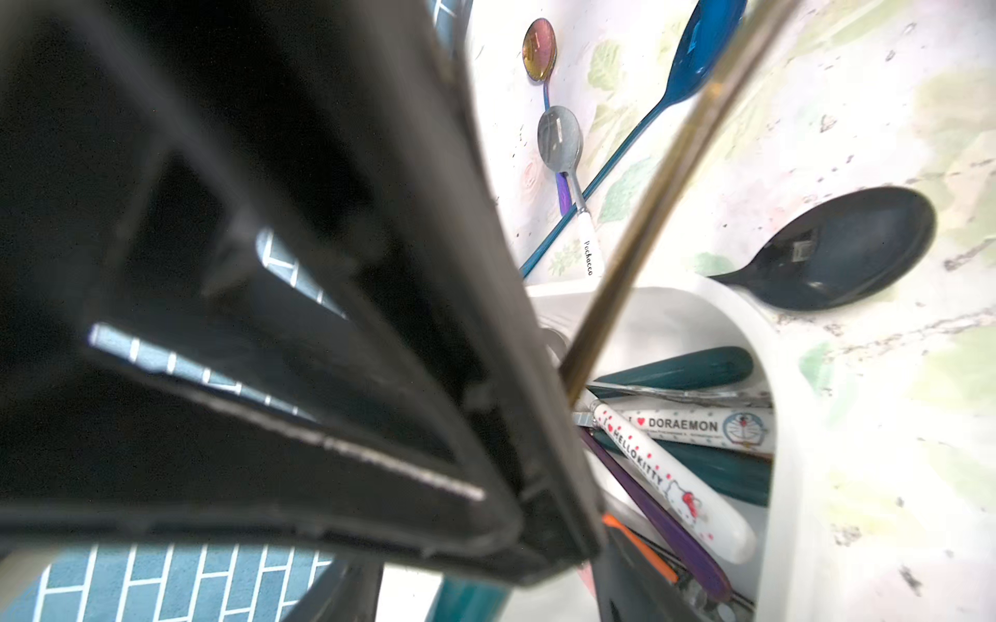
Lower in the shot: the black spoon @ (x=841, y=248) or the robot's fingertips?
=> the robot's fingertips
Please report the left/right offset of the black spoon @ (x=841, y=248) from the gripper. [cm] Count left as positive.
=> -12.6
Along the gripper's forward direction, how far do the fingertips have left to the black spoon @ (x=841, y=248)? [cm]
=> 6.1
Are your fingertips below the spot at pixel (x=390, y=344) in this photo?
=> yes
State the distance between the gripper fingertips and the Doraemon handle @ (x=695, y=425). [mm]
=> 101
